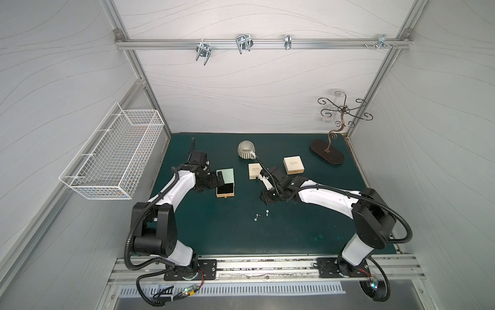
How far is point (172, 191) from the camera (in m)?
0.518
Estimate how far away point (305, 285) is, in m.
0.721
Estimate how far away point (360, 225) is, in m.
0.469
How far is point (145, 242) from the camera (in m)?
0.445
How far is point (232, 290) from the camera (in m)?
0.708
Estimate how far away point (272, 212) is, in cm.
90.2
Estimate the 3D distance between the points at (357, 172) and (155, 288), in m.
1.100
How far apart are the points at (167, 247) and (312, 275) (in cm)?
59.2
